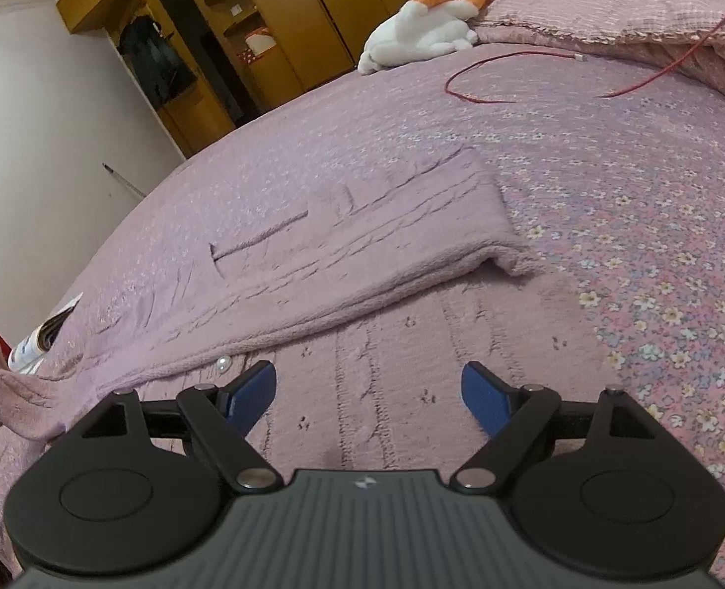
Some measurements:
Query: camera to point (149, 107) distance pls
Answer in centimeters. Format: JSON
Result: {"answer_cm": 284.2}
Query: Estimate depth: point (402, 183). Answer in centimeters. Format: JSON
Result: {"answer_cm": 34.1}
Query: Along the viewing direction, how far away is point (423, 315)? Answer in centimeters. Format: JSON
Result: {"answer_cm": 21.4}
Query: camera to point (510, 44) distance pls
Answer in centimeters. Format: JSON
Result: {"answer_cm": 64.8}
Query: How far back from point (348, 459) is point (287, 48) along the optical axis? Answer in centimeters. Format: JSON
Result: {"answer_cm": 213.1}
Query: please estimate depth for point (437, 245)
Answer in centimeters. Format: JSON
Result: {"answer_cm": 23.6}
